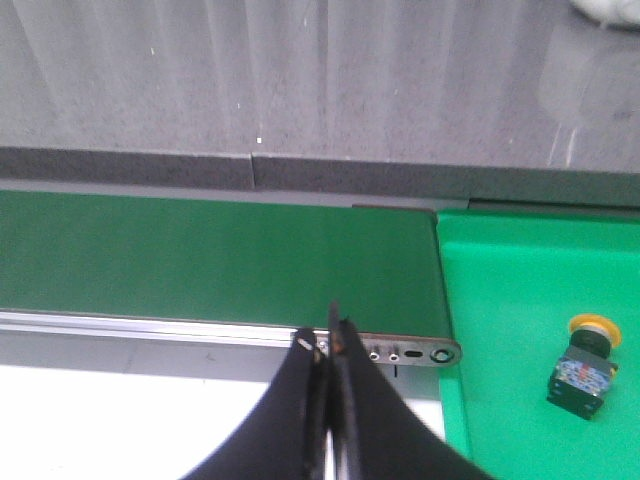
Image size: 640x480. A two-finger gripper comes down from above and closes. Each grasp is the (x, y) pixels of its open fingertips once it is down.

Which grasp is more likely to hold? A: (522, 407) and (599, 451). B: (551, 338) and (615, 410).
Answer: B

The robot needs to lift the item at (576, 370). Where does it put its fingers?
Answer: [[543, 356], [622, 392]]

